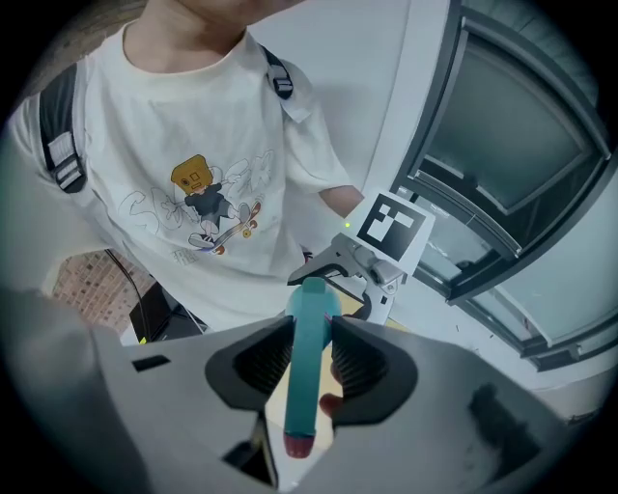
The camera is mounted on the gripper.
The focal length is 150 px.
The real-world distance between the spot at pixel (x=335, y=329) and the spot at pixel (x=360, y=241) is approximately 4 in.
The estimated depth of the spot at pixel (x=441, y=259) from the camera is 43 in.
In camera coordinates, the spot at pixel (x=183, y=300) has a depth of 10 in.
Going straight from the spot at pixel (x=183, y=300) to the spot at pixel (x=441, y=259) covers 67 in.
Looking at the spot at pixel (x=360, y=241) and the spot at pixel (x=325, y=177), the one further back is the spot at pixel (x=325, y=177).
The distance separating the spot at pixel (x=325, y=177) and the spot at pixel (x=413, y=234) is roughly 8 in.
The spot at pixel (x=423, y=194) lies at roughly 26 in from the camera.
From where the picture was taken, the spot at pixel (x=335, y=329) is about 4 in away.
